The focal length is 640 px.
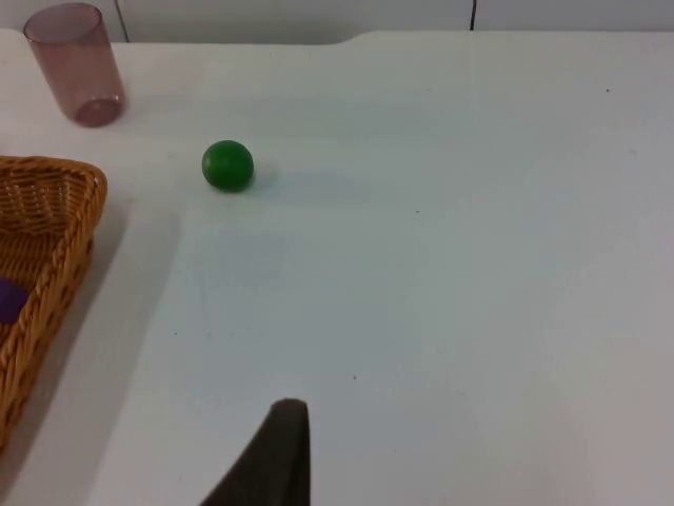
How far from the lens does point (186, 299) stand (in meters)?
0.503

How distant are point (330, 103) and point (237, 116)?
0.317 ft

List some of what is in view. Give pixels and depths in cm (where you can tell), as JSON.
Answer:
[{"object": "purple block", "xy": [10, 302]}, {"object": "translucent purple cup", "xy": [76, 62], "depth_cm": 59.6}, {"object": "basket", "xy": [54, 211], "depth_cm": 53.4}, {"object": "green ball", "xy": [229, 167], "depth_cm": 55.1}]

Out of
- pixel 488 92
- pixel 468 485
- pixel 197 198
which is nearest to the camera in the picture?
pixel 468 485

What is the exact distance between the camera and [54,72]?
0.600m

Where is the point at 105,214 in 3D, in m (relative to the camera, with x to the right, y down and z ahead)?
(-0.202, -0.050, 0.569)

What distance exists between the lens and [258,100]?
2.213 ft

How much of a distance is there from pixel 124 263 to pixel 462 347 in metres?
0.280

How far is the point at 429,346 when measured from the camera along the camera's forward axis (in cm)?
46.8

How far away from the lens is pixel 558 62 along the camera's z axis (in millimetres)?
704

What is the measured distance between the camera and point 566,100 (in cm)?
65.8

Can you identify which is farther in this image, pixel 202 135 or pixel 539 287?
pixel 202 135

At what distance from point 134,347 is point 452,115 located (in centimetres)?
38.3

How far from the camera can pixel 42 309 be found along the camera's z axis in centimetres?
42.2

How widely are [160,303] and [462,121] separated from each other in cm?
34.5

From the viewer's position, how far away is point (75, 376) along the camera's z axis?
0.461 meters

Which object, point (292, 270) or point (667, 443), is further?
point (292, 270)

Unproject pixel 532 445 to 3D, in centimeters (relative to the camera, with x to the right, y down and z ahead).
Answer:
(12.6, 11.2, 41.6)
